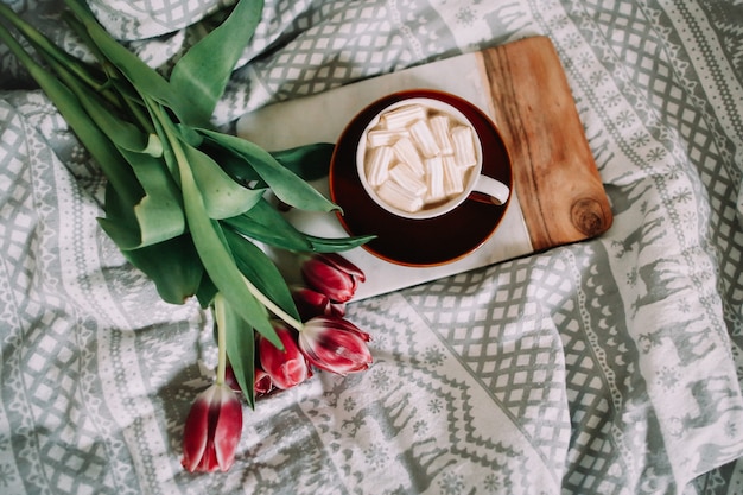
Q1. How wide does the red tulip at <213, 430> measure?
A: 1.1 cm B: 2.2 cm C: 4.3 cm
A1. C

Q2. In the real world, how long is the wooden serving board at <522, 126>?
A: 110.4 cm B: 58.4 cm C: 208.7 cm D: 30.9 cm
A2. D

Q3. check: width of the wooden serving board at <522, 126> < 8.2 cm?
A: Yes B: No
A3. B

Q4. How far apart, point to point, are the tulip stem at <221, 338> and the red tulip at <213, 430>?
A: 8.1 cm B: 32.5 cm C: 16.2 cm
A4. A

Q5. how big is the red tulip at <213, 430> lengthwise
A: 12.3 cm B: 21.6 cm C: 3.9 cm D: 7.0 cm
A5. D

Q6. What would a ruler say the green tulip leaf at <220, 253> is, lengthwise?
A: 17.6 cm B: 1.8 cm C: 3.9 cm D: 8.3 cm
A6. A

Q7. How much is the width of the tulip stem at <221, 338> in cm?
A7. 0.6 cm.

